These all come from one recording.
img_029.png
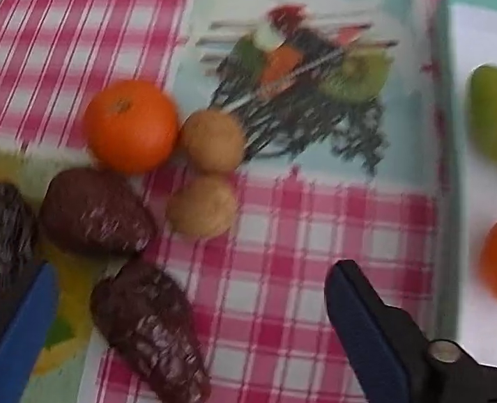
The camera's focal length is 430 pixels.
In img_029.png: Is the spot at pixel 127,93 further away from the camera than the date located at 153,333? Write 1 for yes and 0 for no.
1
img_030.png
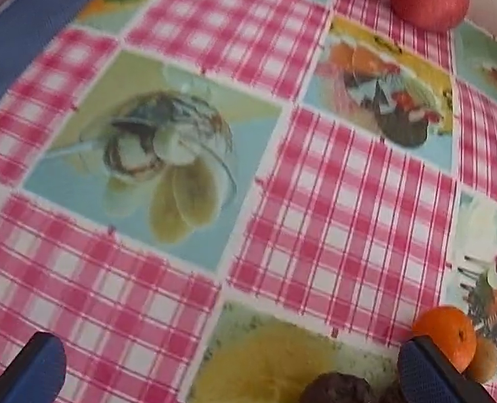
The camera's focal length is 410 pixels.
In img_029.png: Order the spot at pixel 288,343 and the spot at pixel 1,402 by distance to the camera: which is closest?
the spot at pixel 1,402
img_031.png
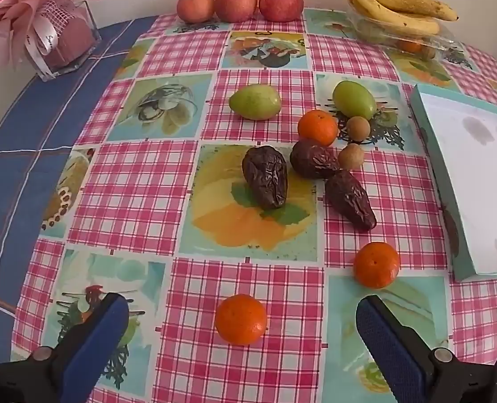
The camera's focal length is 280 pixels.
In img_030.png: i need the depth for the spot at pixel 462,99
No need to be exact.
11 inches
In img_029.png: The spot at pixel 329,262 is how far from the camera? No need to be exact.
6 inches
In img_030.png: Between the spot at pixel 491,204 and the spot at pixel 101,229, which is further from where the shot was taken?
the spot at pixel 491,204
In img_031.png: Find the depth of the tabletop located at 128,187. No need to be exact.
10 inches
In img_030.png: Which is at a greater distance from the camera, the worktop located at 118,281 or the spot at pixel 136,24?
the spot at pixel 136,24
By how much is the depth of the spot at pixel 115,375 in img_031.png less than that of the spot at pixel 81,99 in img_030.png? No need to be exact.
2 inches
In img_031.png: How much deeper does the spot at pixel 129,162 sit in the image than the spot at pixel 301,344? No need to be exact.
4 inches
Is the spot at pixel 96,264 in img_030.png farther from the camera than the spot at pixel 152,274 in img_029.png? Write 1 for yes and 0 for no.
1
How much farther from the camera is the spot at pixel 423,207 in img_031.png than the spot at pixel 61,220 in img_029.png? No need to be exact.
3 inches
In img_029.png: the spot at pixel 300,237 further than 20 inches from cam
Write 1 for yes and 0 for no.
0
